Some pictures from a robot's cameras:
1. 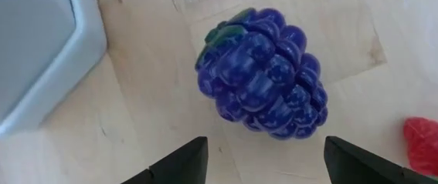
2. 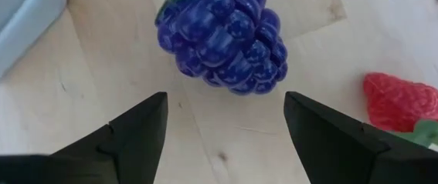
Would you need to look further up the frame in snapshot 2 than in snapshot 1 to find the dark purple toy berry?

Yes

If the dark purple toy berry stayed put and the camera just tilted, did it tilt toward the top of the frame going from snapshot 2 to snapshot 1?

Yes

